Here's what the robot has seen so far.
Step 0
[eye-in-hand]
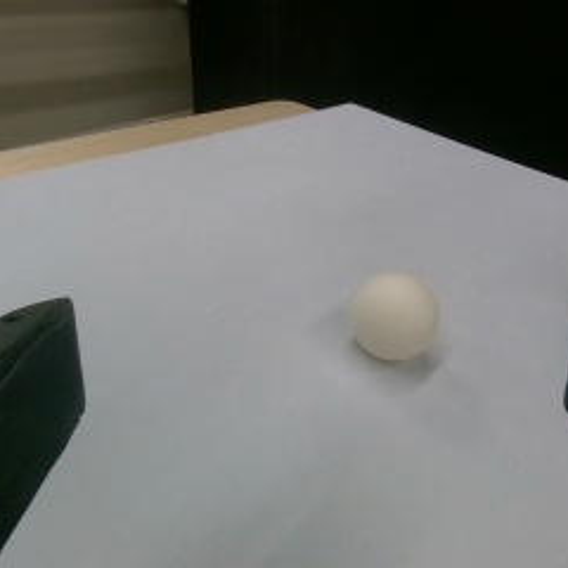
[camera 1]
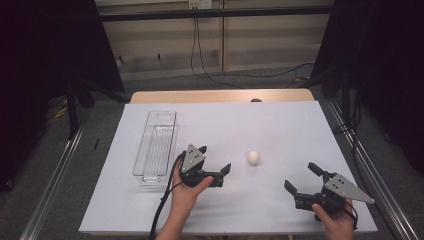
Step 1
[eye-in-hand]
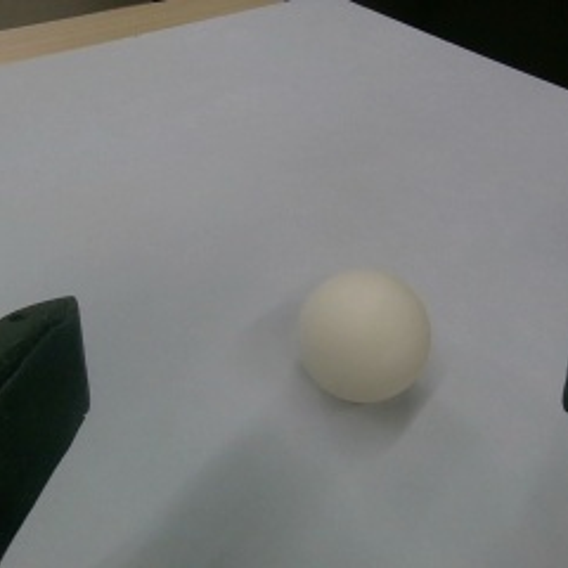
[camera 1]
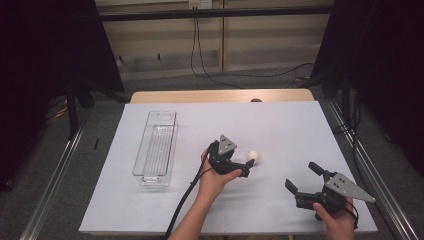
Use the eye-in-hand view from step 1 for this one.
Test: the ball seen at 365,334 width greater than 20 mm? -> Yes.
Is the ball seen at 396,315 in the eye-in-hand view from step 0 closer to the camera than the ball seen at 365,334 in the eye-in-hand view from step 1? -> No.
